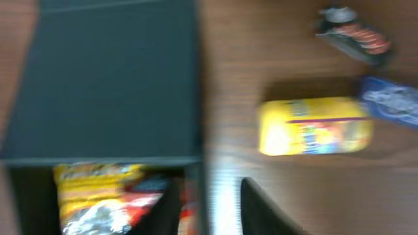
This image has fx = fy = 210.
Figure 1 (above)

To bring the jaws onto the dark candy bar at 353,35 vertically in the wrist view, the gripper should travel fifty-eight millimetres up.
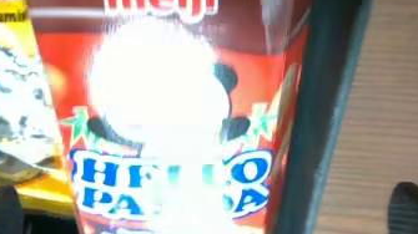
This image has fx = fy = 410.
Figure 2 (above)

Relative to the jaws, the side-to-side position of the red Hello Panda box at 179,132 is five millimetres to the left.
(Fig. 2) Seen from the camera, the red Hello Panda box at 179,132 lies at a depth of one hundred five millimetres.
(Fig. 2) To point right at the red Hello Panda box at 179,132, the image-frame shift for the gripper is up.
